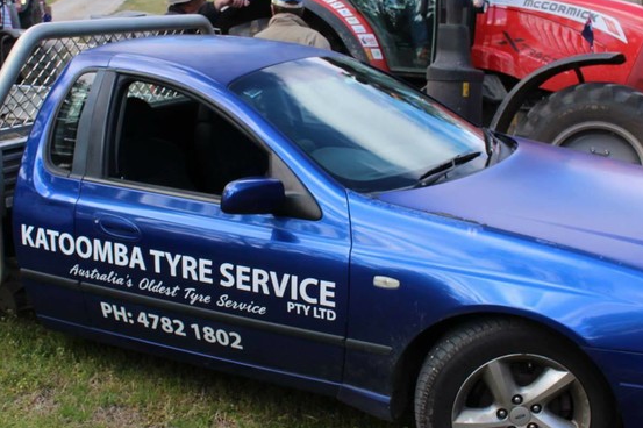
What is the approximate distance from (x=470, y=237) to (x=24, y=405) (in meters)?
2.20

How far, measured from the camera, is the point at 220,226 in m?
3.73

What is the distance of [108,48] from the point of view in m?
4.37

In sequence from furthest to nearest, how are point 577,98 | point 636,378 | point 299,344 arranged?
point 577,98 → point 299,344 → point 636,378

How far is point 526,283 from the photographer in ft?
10.4

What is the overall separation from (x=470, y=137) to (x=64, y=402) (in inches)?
88.5

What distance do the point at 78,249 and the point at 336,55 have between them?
1655 mm

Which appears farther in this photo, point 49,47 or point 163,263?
point 49,47

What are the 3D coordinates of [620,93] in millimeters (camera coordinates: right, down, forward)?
(1973, -797, 6197)

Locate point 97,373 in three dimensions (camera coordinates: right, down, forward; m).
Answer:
(-1.08, 0.77, 4.44)

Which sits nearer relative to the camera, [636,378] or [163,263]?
[636,378]

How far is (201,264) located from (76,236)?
69 centimetres

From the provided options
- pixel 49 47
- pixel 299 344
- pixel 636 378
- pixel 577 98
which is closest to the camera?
pixel 636 378

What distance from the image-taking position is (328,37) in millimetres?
7570

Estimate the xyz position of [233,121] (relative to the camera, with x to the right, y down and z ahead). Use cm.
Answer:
(-37, -39, 386)

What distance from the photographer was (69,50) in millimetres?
5604

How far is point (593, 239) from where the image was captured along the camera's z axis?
10.8 feet

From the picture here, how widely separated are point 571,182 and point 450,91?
2878 mm

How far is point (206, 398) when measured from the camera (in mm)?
4197

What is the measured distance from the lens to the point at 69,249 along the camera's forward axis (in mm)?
4125

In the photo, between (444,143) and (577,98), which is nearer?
(444,143)

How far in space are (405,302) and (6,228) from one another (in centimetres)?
223

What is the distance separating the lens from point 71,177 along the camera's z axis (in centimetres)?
416
